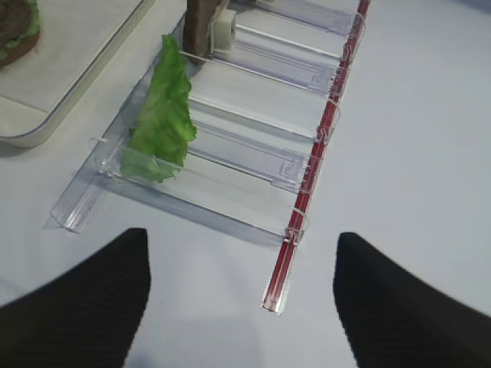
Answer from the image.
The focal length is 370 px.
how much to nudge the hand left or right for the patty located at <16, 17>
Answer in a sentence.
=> Compared with the fingertips, the patty located at <16, 17> sits off to the side by 8.4 inches to the left.
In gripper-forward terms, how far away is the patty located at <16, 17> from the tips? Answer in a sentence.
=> Moving straight along its axis, the tool tip reaches the level of the patty located at <16, 17> after 10.8 inches.
